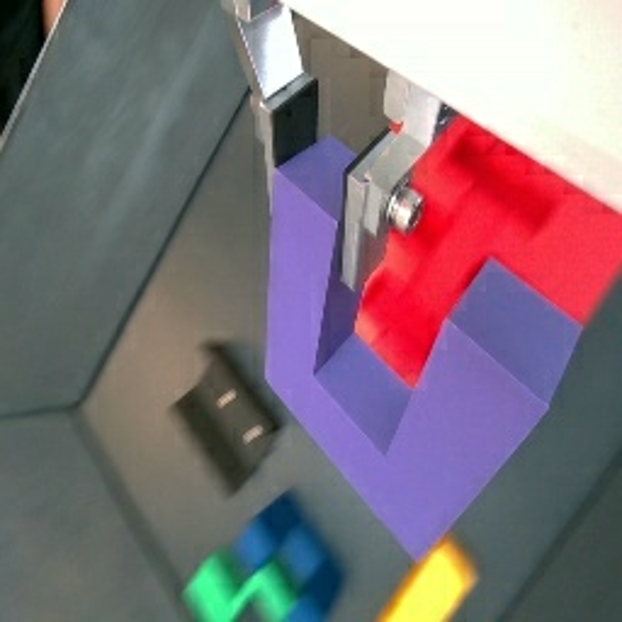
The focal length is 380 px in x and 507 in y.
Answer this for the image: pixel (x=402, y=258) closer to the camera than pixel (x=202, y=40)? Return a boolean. true
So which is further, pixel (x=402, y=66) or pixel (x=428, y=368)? pixel (x=428, y=368)
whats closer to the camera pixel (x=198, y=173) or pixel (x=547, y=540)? pixel (x=547, y=540)
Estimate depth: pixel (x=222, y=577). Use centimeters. roughly 45.5 centimetres
